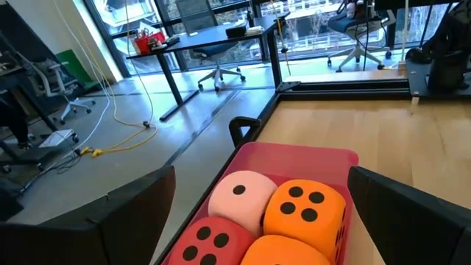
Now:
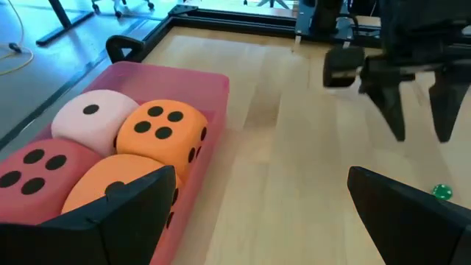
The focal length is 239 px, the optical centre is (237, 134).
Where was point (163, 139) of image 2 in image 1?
[309, 221]
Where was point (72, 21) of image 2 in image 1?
[184, 99]
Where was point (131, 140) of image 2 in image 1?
[279, 221]
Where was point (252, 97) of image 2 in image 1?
[376, 167]
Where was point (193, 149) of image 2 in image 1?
[338, 231]
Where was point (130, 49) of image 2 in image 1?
[249, 127]
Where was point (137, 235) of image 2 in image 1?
on the gripper
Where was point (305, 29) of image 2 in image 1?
[421, 89]
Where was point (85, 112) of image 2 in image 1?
[234, 192]
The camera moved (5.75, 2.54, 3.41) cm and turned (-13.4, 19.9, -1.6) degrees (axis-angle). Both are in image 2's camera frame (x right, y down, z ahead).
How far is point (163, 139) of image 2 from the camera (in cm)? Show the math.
In image 1: (309, 221)
Lens distortion: small
With the camera's turn undone = (309, 221) rotated by (13.4, -19.9, 1.6) degrees = (221, 160)
Parallax in x = 221 - 163 = 58 px
Pixels from centre = 221 - 237 = -16 px
Depth = (focal length * move right - pixels from centre * move ahead) / parallax = (239 * 5.75 - (-16) * 3.41) / 58 = (1374.25 - (-54.56)) / 58 = 1428.81 / 58 = 24.6 cm
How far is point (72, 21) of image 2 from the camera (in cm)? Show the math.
In image 1: (184, 99)
Lens distortion: small
With the camera's turn undone = (184, 99) rotated by (13.4, -19.9, 1.6) degrees = (79, 24)
Parallax in x = 79 - 72 = 7 px, too small to triangulate
Estimated depth ~ 219.1 cm
